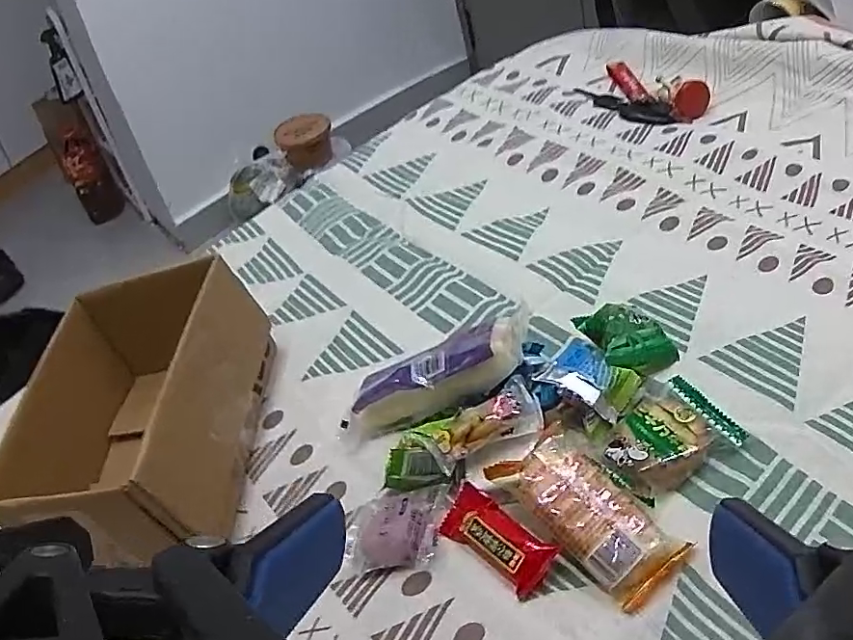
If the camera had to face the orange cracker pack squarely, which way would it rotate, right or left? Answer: right
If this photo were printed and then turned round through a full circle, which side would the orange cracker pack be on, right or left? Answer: right
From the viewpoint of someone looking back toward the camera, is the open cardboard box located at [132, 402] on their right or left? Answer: right
